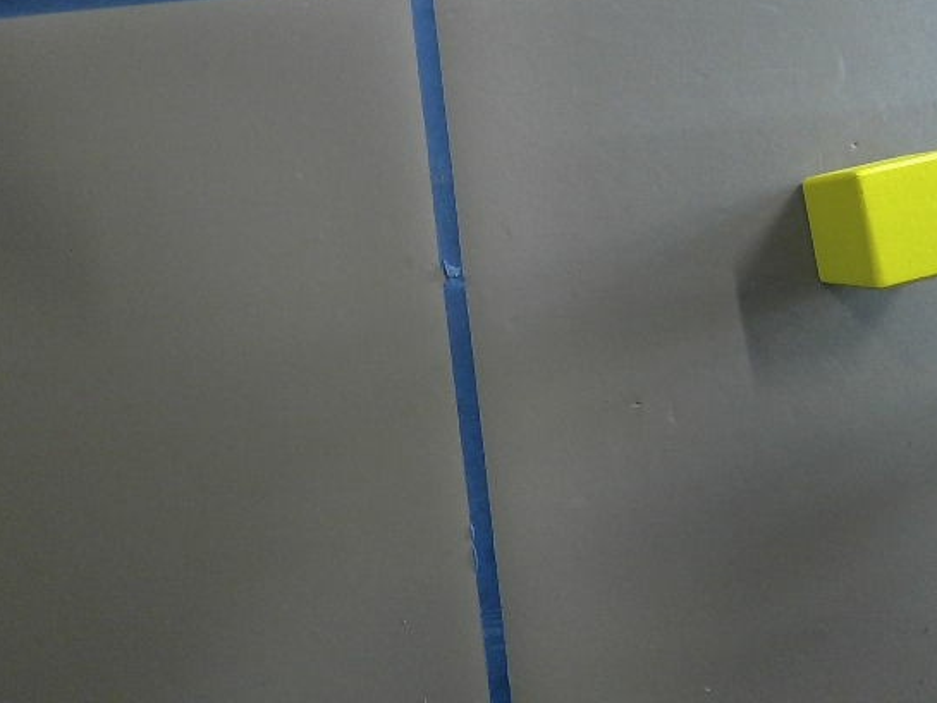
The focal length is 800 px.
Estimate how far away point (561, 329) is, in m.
0.362
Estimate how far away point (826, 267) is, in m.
0.358
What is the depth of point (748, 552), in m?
0.373
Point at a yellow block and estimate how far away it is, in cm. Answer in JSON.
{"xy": [900, 220], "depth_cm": 31.8}
